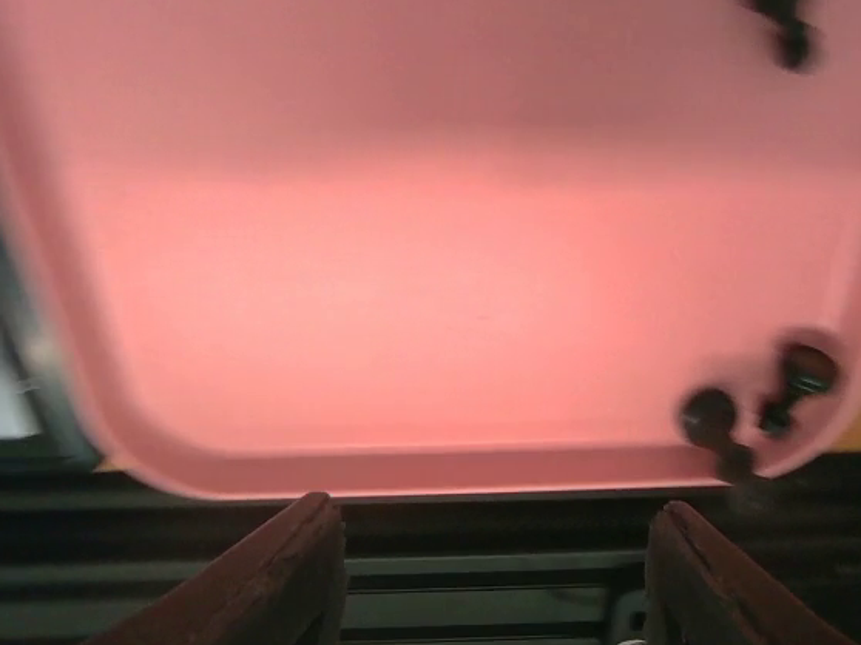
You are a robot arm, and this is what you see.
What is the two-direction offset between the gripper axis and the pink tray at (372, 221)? left 1.3 in / up 1.1 in
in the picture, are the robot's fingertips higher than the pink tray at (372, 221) no
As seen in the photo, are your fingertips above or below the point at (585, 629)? above
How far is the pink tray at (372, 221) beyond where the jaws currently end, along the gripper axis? roughly 3.2 in
